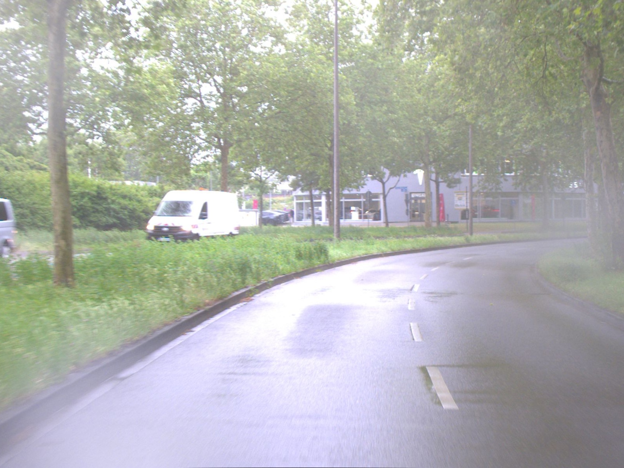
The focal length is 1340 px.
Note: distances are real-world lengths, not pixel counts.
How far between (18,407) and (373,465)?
2.70 metres

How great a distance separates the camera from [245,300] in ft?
74.2

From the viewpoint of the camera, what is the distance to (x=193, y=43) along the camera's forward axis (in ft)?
217

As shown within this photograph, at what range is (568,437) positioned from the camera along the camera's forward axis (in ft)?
31.6

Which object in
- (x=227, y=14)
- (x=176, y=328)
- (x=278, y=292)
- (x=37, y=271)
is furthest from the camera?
(x=227, y=14)

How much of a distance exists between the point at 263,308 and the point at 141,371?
27.1 feet

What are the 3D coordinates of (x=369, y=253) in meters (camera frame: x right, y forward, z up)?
(2.00, 46.48, -0.67)

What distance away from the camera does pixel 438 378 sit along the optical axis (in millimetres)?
13015

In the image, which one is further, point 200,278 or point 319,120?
point 319,120

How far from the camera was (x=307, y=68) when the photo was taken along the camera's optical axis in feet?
236

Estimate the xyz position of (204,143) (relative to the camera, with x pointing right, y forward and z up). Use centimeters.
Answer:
(-546, 6754, 456)

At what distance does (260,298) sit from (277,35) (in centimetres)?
4890

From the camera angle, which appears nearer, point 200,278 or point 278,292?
point 200,278

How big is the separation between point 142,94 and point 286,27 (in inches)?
725

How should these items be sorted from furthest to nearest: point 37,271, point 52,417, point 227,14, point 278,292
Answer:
point 227,14
point 278,292
point 37,271
point 52,417

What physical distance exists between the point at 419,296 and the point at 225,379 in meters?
13.2

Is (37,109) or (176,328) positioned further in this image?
(37,109)

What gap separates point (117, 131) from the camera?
56453 millimetres

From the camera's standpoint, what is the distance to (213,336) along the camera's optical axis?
16361mm

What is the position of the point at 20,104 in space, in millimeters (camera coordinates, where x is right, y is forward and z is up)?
(-11283, 51638, 4988)

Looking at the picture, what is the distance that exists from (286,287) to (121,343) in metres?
14.0

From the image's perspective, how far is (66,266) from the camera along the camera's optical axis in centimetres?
2390

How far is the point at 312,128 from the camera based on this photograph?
233 feet
